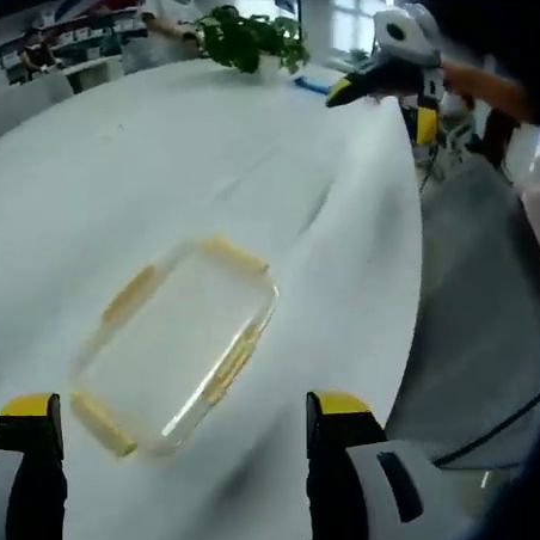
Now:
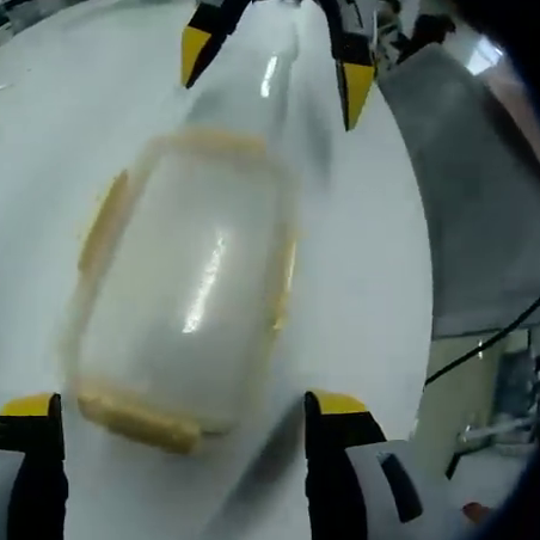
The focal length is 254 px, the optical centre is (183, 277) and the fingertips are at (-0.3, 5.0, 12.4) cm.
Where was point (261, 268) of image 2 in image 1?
[223, 360]
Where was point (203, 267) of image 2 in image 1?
[185, 350]
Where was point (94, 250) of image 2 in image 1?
[116, 312]
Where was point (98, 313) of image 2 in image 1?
[103, 354]
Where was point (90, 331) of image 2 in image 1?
[95, 362]
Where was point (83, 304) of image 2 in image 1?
[94, 344]
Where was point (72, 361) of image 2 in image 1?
[76, 375]
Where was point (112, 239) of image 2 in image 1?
[132, 308]
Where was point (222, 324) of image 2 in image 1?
[182, 389]
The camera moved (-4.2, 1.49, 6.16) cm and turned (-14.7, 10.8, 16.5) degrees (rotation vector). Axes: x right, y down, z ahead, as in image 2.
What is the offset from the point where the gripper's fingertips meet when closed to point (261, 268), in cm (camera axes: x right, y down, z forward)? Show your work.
In image 1: (223, 360)
Lens distortion: small
Without the rotation = (223, 360) rotated by (14.7, -10.8, -16.5) degrees = (186, 285)
Parallax in x = 186 - 261 = -75 px
Pixels from centre = 186 - 183 = 3 px
Depth = (focal length × move right - pixels from centre × move ahead) / parallax = (254 × (-4.2) - 3 × 6.16) / (-75) = (-1066.8 - 18.48) / (-75) = -1085.28 / (-75) = 14.5 cm
Right of the camera = (x - centre x) × depth / focal length = (261 - 183) × 14.5 / 254 = 4.5 cm
Down from the camera = (y - centre y) × depth / focal length = (268 - 277) × 14.5 / 254 = -0.5 cm
Offset = (right, down, depth) - fingertips = (4.5, -0.5, 14.5) - (-0.3, 5.0, 12.4) = (4.8, -5.5, 2.1) cm
Between the fingers? no
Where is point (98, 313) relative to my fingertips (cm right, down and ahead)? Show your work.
In image 1: (103, 354)
Lens distortion: small
Without the rotation = (103, 354) rotated by (14.7, -10.8, -16.5) degrees = (70, 317)
Parallax in x = 70 - 98 = -28 px
Pixels from centre = 70 - 183 = -113 px
Depth = (focal length × move right - pixels from centre × move ahead) / parallax = (254 × (-4.2) - (-113) × 6.16) / (-28) = (-1066.8 - (-696.08)) / (-28) = -370.72 / (-28) = 13.2 cm
Right of the camera ≈ -4.6 cm
Down from the camera ≈ 2.0 cm
Offset = (right, down, depth) - fingertips = (-4.6, 2.0, 13.2) - (-0.3, 5.0, 12.4) = (-4.3, -3.0, 0.8) cm
Between the fingers? no
